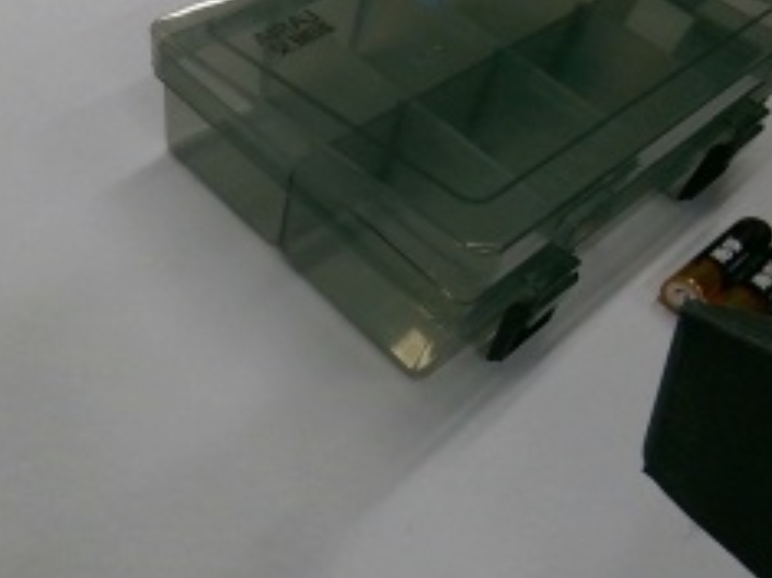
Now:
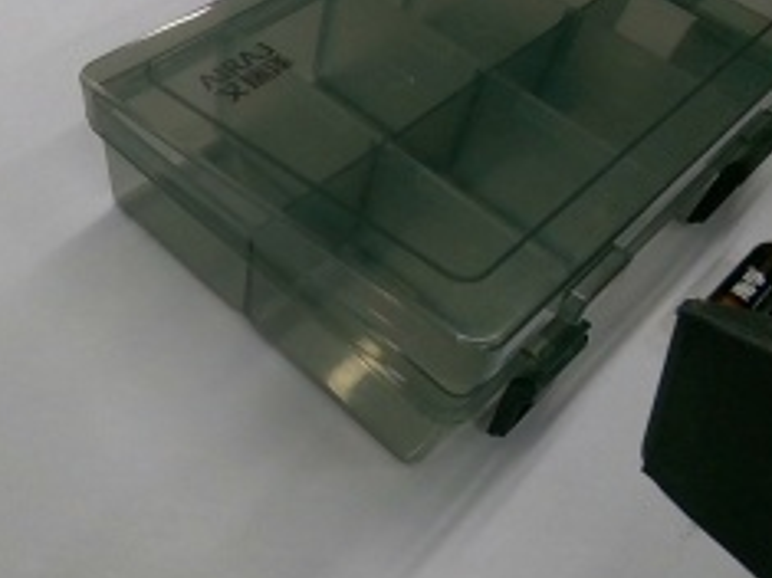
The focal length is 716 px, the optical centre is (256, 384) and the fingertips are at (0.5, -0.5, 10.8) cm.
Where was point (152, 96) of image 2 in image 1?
[213, 48]
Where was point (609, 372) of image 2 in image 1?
[599, 318]
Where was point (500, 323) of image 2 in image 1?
[501, 234]
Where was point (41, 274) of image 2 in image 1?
[94, 210]
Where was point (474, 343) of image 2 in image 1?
[477, 247]
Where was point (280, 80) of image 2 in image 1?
[323, 41]
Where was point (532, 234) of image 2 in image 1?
[530, 172]
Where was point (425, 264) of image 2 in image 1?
[440, 188]
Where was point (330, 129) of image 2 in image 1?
[363, 87]
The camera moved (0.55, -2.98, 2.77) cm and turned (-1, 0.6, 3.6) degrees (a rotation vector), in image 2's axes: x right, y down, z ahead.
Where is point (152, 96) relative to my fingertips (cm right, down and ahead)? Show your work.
In image 1: (213, 48)
Lens distortion: small
Without the rotation = (213, 48) rotated by (1, -0.6, -3.6) degrees = (183, 36)
Parallax in y = 36 - 96 = -60 px
Pixels from centre = 36 - 384 = -348 px
Depth = (focal length × move down - pixels from centre × move ahead) / parallax = (716 × (-2.98) - (-348) × 2.77) / (-60) = (-2133.68 - (-963.96)) / (-60) = -1169.72 / (-60) = 19.5 cm
Right of the camera = (x - centre x) × depth / focal length = (152 - 256) × 19.5 / 716 = -2.8 cm
Down from the camera = (y - centre y) × depth / focal length = (96 - 384) × 19.5 / 716 = -7.8 cm
Offset = (right, down, depth) - fingertips = (-2.8, -7.8, 19.5) - (0.5, -0.5, 10.8) = (-3.3, -7.3, 8.7) cm
Between the fingers? no
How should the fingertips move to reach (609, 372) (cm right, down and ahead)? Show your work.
In image 1: (599, 318)
Lens distortion: small
Without the rotation = (599, 318) rotated by (1, -0.6, -3.6) degrees = (585, 285)
Parallax in y = 285 - 372 = -87 px
Pixels from centre = 285 - 384 = -99 px
Depth = (focal length × move down - pixels from centre × move ahead) / parallax = (716 × (-2.98) - (-99) × 2.77) / (-87) = (-2133.68 - (-274.23)) / (-87) = -1859.45 / (-87) = 21.4 cm
Right of the camera = (x - centre x) × depth / focal length = (609 - 256) × 21.4 / 716 = 10.6 cm
Down from the camera = (y - centre y) × depth / focal length = (372 - 384) × 21.4 / 716 = -0.4 cm
Offset = (right, down, depth) - fingertips = (10.6, -0.4, 21.4) - (0.5, -0.5, 10.8) = (10.1, 0.1, 10.6) cm
Between the fingers? no
